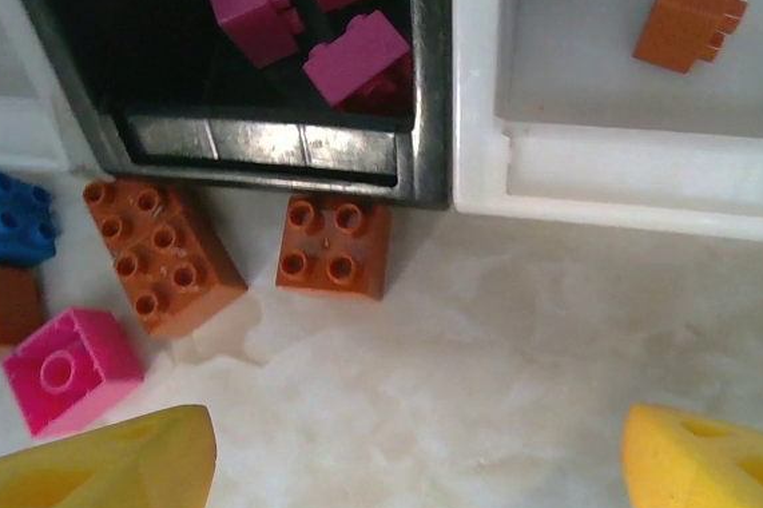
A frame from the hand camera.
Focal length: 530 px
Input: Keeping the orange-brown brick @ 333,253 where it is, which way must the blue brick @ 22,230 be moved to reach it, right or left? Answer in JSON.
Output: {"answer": "right"}
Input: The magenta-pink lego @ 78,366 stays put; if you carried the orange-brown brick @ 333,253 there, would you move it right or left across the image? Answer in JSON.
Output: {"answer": "left"}
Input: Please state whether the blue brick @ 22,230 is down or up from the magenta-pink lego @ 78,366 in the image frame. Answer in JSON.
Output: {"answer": "up"}
